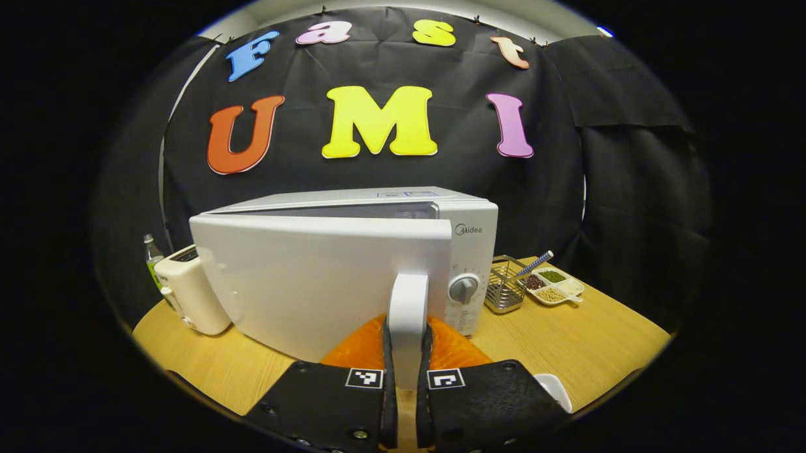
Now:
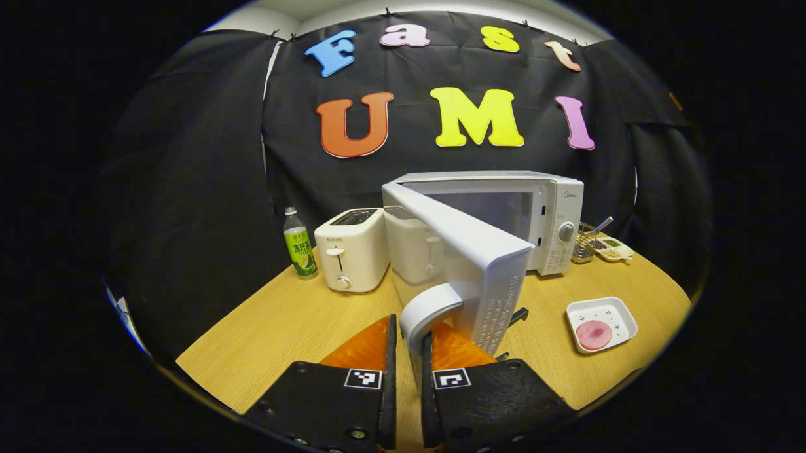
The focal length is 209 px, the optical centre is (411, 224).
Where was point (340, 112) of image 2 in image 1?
[230, 120]
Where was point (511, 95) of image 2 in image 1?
[428, 93]
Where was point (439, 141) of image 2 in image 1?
[325, 152]
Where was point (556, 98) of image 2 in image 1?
[489, 96]
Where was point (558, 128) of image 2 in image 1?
[486, 132]
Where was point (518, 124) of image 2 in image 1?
[432, 128]
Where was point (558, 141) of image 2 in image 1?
[484, 148]
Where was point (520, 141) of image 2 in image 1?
[431, 149]
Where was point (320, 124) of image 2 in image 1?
[209, 135]
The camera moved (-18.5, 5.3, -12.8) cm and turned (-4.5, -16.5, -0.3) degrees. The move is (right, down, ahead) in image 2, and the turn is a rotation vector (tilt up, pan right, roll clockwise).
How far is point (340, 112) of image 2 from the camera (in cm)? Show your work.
Same point in image 1: (230, 120)
Lens distortion: too large to triangulate
Estimated depth ~ 64.6 cm
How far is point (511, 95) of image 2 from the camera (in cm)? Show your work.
Same point in image 1: (428, 93)
Lens distortion: too large to triangulate
Estimated depth ~ 60.0 cm
